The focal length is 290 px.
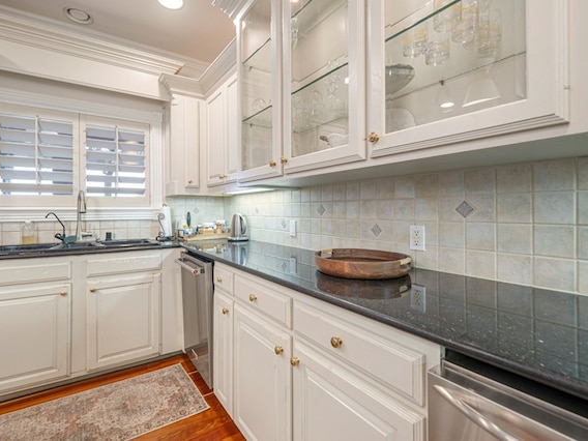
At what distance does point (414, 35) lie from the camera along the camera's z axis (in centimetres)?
104

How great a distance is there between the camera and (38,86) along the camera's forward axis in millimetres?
2221

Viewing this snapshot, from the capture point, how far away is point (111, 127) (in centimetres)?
254

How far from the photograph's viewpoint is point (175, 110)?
8.20 feet

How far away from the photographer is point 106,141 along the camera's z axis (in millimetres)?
2504

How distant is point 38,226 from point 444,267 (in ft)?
9.36

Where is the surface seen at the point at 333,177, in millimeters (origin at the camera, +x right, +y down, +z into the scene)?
(189, -207, 1405)

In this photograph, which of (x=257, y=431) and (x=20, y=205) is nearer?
(x=257, y=431)

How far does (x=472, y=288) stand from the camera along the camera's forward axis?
1008mm

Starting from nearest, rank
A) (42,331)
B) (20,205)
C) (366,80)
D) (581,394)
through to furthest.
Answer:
1. (581,394)
2. (366,80)
3. (42,331)
4. (20,205)

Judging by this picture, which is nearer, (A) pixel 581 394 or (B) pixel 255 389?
(A) pixel 581 394

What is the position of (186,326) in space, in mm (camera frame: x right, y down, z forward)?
(-833, 821, 2205)

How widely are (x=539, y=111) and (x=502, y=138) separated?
3.6 inches

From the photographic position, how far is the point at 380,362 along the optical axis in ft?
2.54

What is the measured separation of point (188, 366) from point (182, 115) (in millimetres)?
2094

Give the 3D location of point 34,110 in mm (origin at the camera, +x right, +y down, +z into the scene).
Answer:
(-2079, -884, 2227)

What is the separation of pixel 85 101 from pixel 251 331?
2.43 m

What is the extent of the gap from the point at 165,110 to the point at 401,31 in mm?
2390

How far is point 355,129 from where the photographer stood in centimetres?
107

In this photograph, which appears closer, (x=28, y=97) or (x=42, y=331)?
(x=42, y=331)

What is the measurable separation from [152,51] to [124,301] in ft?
7.01

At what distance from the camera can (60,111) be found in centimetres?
232

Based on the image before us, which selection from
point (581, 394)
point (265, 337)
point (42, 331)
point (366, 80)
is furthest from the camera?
point (42, 331)
